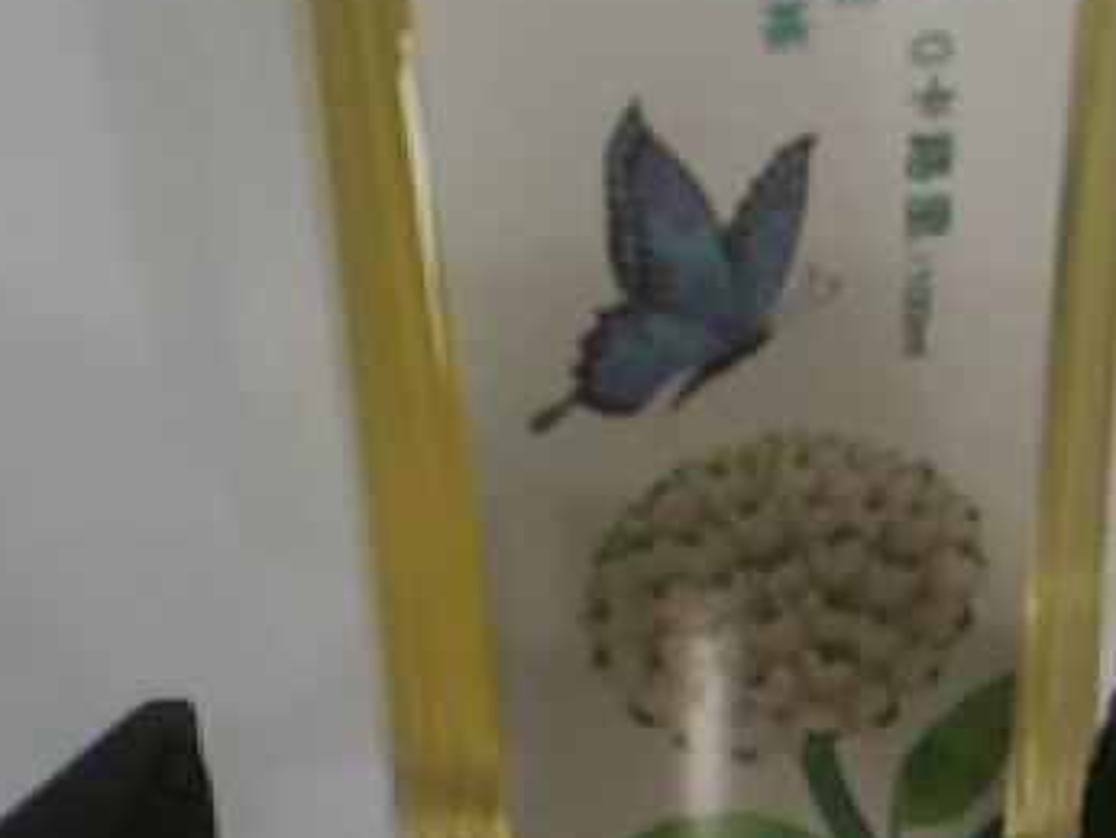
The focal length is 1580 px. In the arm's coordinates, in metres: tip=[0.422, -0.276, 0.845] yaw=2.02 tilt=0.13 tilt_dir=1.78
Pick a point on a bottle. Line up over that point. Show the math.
Bottle: pixel (729, 8)
Going straight down, the gripper lands at: (644, 741)
Error right in the image: about 0.005 m
Error up in the image: about 0.055 m
Image right, in the arm's axes = (cos(yaw), sin(yaw)) = (cos(2.02), sin(2.02)) = (-0.434, 0.901)
Image up, in the arm's axes = (-sin(yaw), cos(yaw)) = (-0.901, -0.434)
Move = error right * image right + error up * image up = 0.005 * (-0.434, 0.901) + 0.055 * (-0.901, -0.434) = (-0.052, -0.019) m
Target = tip + move = (0.422, -0.276) + (-0.052, -0.019) = (0.370, -0.295) m
Distance to move = sqrt((-0.052)^2 + (-0.019)^2) = 0.055 m
Lined up before moving (within 0.02 m)? 0.055 >= 0.02, so no
